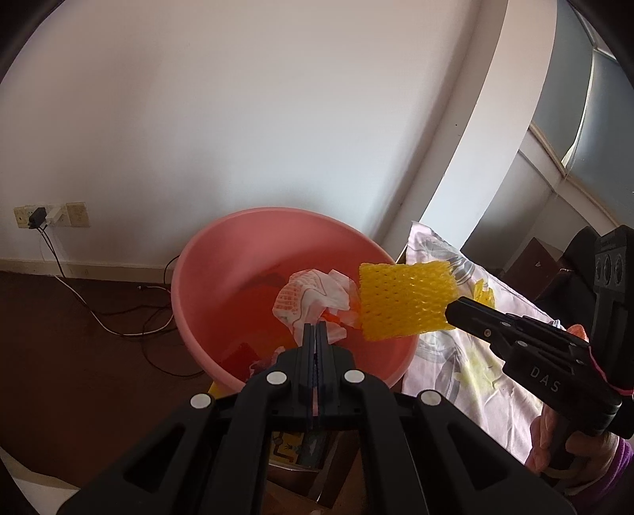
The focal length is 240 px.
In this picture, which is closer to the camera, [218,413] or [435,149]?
[218,413]

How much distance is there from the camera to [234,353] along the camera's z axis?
0.350m

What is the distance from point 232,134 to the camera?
0.485 meters

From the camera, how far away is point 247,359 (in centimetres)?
34.8

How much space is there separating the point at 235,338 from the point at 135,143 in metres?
0.524

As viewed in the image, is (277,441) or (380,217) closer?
(277,441)

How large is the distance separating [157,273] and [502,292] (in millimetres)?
950

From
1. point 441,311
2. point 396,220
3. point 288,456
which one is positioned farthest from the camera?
point 396,220

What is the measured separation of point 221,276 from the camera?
269 millimetres

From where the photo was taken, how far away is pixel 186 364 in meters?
0.598

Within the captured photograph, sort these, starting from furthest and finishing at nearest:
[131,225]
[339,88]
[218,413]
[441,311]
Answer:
1. [131,225]
2. [339,88]
3. [441,311]
4. [218,413]

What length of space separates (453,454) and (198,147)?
25.22 inches

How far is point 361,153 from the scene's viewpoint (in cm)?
59.1

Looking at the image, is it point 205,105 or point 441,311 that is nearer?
point 441,311

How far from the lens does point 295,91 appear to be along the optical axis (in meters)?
0.443

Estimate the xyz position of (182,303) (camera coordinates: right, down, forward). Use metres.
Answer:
(-0.098, 0.025, 0.160)

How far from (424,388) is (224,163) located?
1.968ft

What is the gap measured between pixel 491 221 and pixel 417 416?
142.3 cm

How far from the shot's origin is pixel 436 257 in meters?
0.372

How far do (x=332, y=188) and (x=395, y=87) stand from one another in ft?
1.101

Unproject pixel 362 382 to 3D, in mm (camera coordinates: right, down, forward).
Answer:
(16, 39, 76)

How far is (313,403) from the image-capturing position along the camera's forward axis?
2.98 inches

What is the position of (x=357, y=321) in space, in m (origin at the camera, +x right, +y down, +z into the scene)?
(0.030, 0.038, 0.174)
